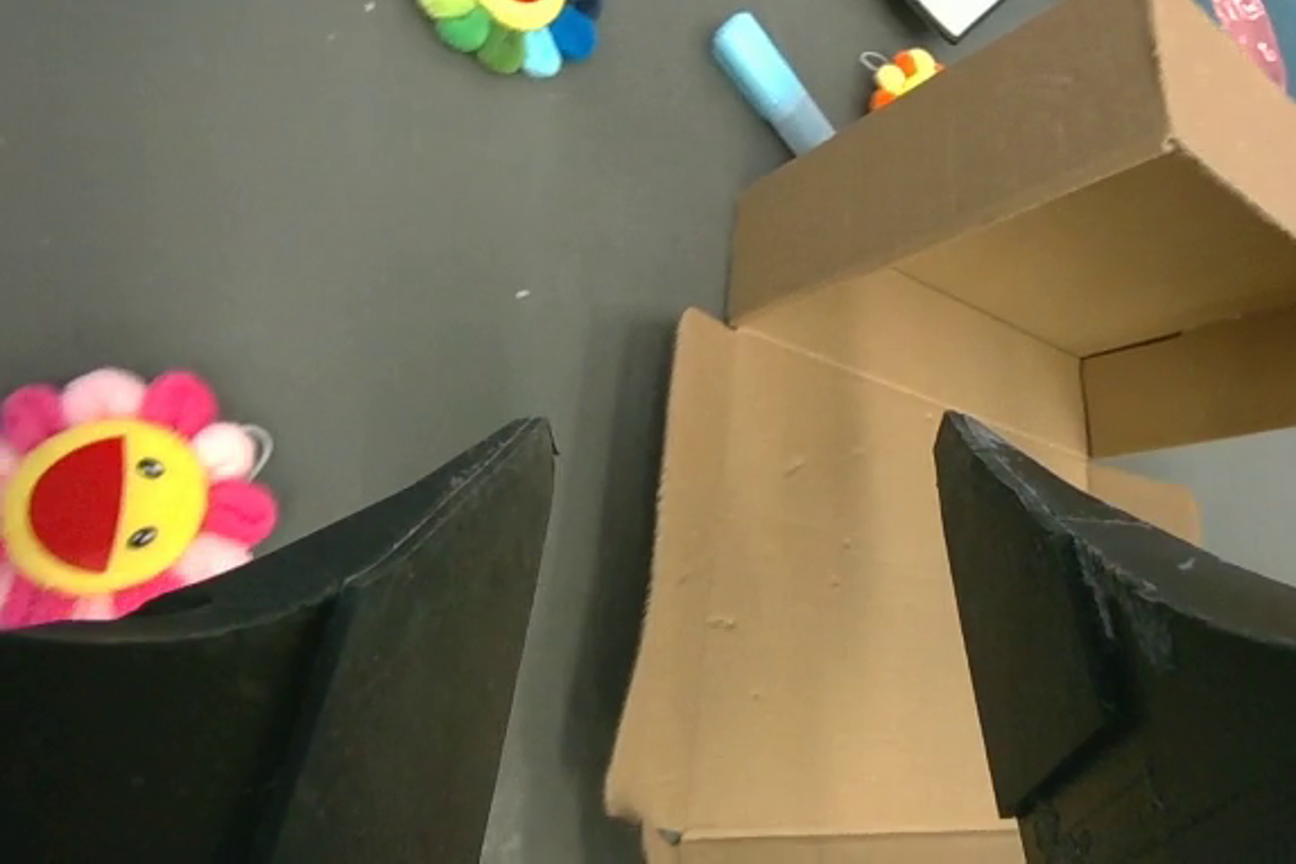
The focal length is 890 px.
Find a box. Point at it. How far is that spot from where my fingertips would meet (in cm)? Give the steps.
Where the fingertips would meet: at (740, 436), depth ≈ 14.9 cm
Box: at (1098, 243), depth ≈ 37.6 cm
Ahead = object depth − fingertip depth = 37.6 − 14.9 = 22.7 cm
Right of the fingertips ≈ 15.4 cm
Down from the fingertips ≈ -5.3 cm
Total distance = √(ahead² + right² + down²) = √(22.7² + 15.4² + (-5.3)²) = 27.9 cm
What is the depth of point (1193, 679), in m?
0.064
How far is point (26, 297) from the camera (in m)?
0.215
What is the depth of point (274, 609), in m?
0.071
